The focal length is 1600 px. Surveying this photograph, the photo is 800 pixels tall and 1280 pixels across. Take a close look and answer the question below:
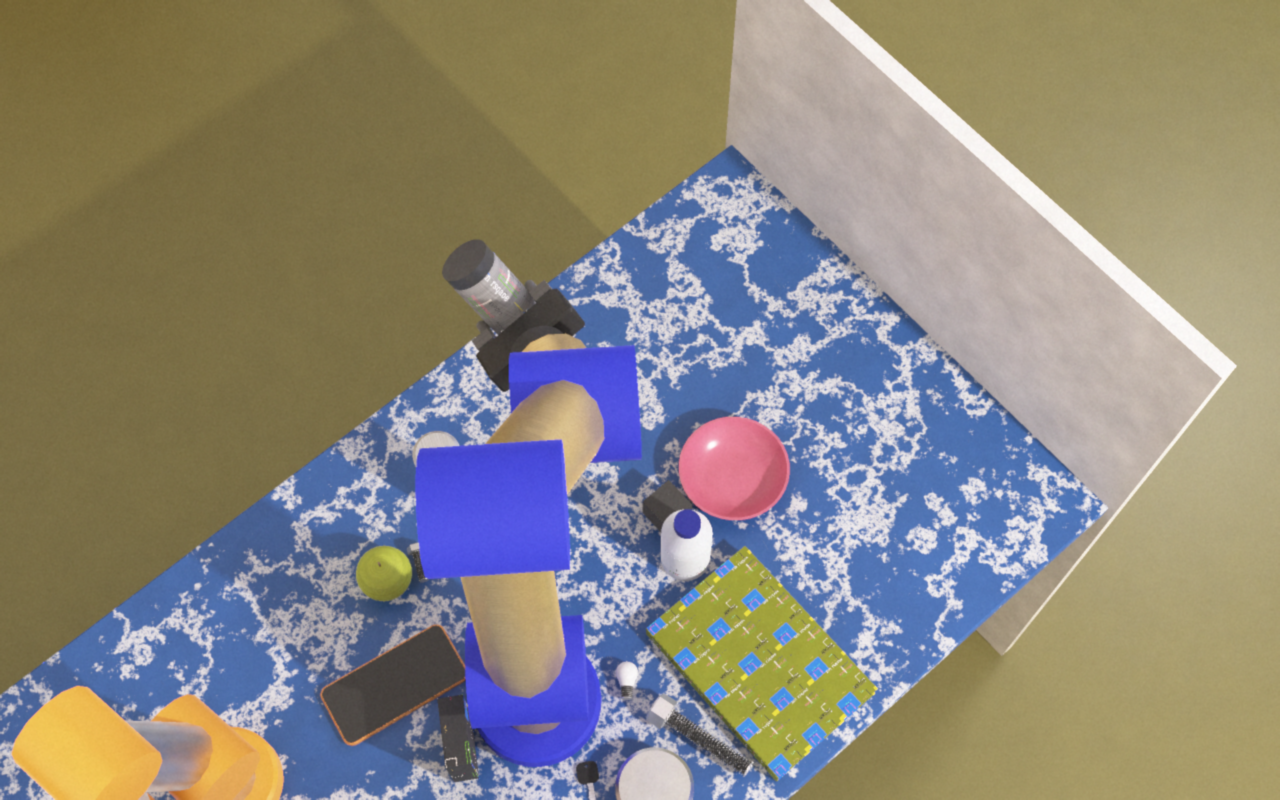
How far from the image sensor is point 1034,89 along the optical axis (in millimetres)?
2902

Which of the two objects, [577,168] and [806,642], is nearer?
[806,642]

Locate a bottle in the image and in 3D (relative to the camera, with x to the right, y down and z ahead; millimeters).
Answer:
[686, 544], at (51, 159, 1760)

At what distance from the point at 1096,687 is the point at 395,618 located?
118.3cm

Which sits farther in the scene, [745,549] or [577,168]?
[577,168]

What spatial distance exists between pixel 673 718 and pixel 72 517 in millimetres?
1270

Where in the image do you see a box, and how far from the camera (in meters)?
[457,738], 1.693 meters

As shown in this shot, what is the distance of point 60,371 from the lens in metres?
2.691

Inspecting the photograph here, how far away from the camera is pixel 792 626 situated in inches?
71.00

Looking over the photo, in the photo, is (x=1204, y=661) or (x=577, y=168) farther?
(x=577, y=168)

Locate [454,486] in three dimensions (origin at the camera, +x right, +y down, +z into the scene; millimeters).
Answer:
(-150, 70, 1297)

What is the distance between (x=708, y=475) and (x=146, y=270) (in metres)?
1.312

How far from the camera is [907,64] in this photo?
292.6 cm

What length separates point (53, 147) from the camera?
9.405 feet

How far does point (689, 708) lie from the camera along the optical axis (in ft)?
5.876

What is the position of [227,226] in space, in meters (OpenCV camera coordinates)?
(-0.720, -0.303, 2.800)

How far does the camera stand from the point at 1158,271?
2753 mm

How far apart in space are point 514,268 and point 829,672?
119.4 cm

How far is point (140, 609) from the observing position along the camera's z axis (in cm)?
184.1
